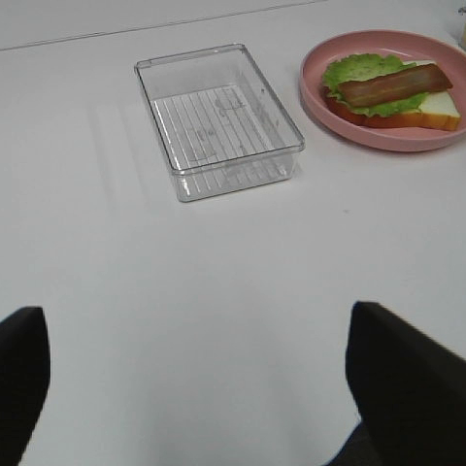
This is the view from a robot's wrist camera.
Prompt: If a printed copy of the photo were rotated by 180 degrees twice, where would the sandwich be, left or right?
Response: Right.

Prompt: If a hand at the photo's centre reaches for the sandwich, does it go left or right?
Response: Right.

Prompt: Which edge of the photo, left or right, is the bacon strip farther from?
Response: Left.

